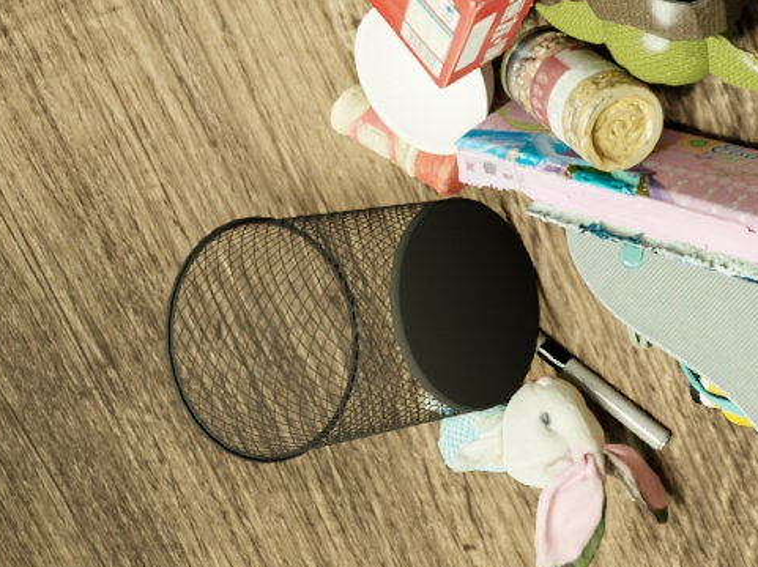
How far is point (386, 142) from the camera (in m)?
0.994
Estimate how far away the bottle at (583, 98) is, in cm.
86.7
